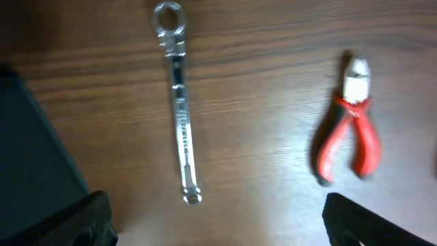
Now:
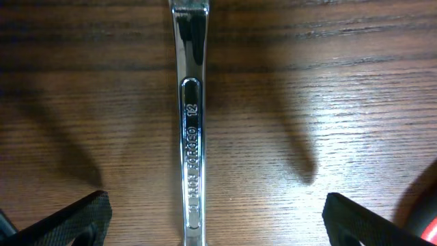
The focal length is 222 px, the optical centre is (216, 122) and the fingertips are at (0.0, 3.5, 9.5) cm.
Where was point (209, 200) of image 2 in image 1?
[196, 153]
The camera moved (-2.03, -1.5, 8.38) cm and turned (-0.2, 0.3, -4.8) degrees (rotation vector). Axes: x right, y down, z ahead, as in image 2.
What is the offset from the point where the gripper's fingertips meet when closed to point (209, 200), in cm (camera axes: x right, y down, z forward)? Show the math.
Match in image 1: (196, 153)
Lens distortion: small
Without the rotation = (196, 153) rotated by (0.2, -0.3, 4.8) degrees = (192, 150)
Shift in y = 150 - 200 = -50 px
Pixels from centre = 150 - 122 = 28 px
Depth = (focal length * move down - pixels from centre * move ahead) / shift = (222 * (-1.5) - 28 * 8.38) / (-50) = (-333 - 234.64) / (-50) = -567.64 / (-50) = 11.4 cm
Right of the camera = (x - centre x) * depth / focal length = (209 - 216) * 11.4 / 222 = -0.4 cm
Down from the camera = (y - centre y) * depth / focal length = (200 - 122) * 11.4 / 222 = 4.0 cm
From the fingertips = (right, down, depth) - fingertips = (-0.4, 4.0, 11.4) - (0.0, 3.5, 9.5) = (-0.4, 0.5, 1.9) cm
Is that point where the fingertips would close? no
